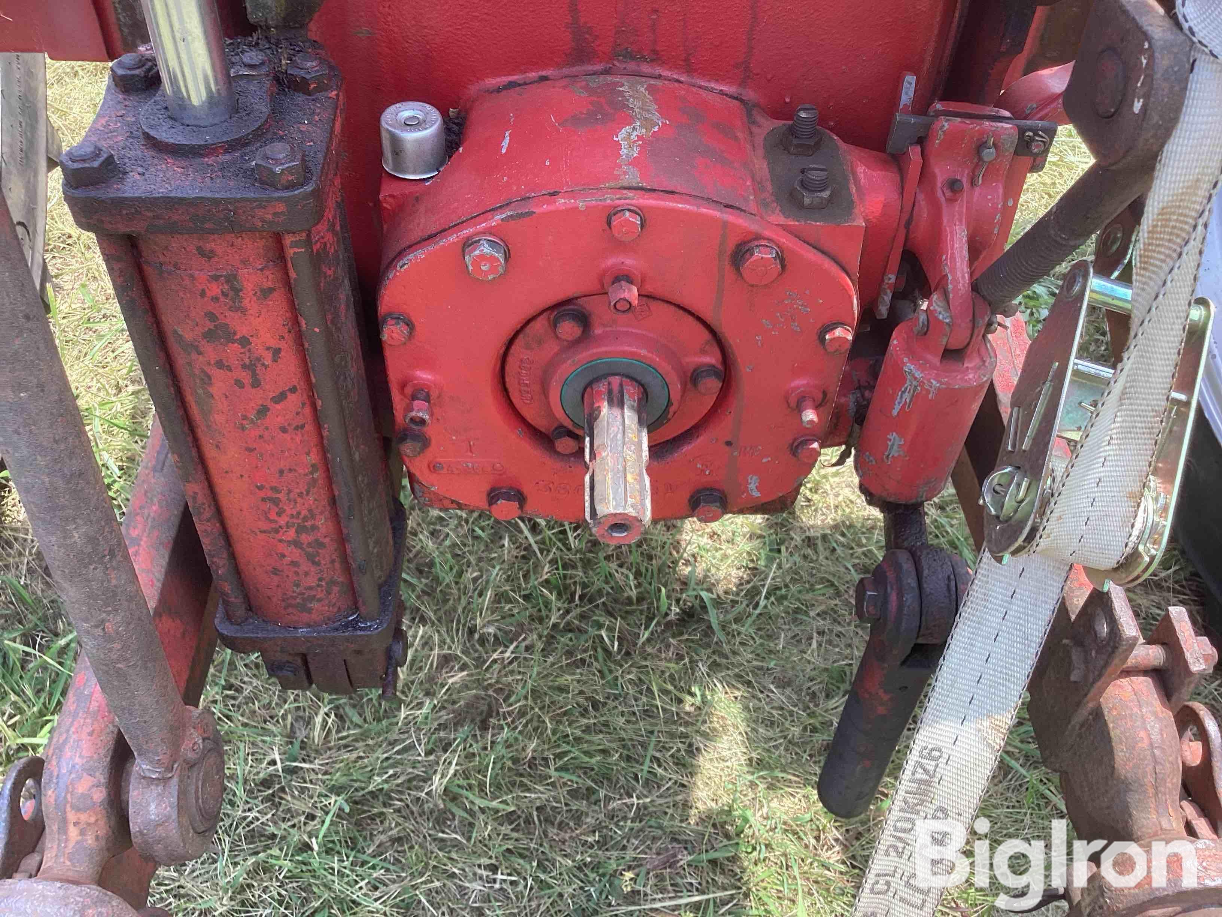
> Where along the depth axis is the metal breather cap, counting from the camera? Tell me briefly.
Looks like 101.2cm.
> In the real world, how wide is the metal breather cap? Tell me briefly.
4.1cm wide.
